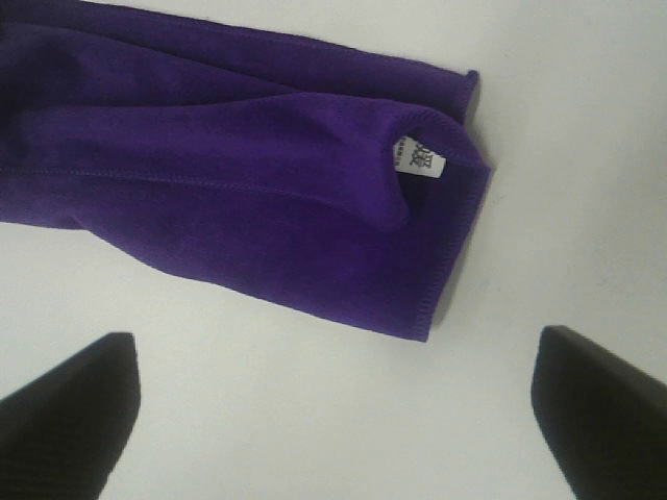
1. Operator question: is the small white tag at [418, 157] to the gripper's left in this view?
no
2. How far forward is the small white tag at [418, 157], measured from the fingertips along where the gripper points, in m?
0.147 m
